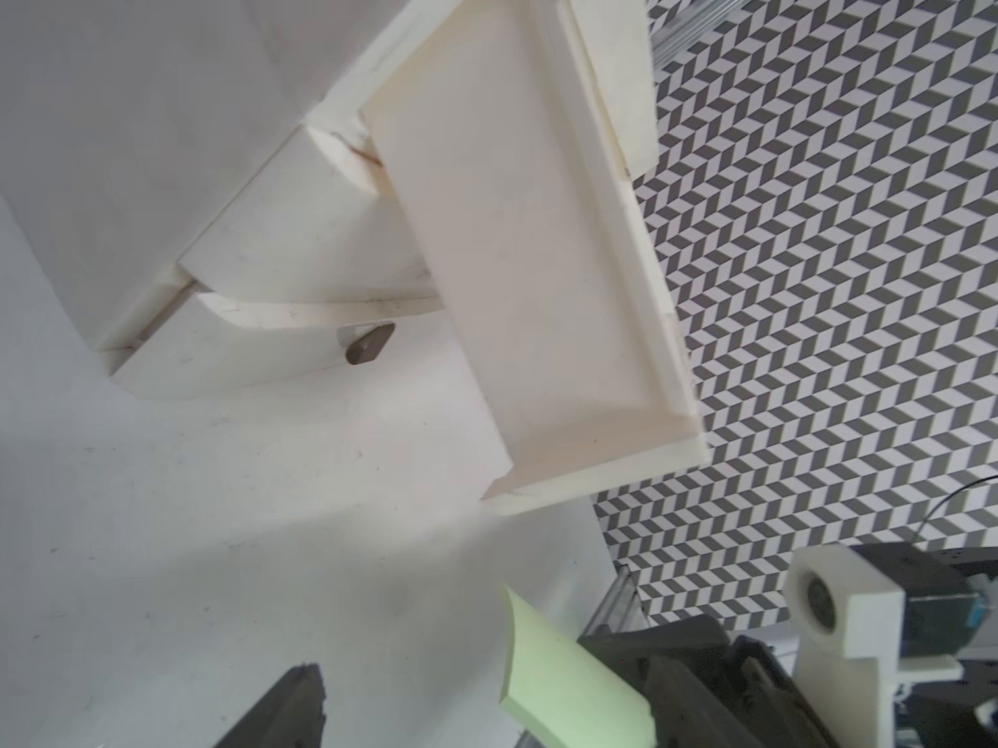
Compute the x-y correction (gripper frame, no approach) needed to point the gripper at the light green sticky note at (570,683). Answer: In the gripper frame, pointing the fingers straight at the light green sticky note at (570,683) calls for a shift of 3.9 centimetres right and 6.9 centimetres down.
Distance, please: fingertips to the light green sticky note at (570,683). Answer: Around 9.0 centimetres to the light green sticky note at (570,683).
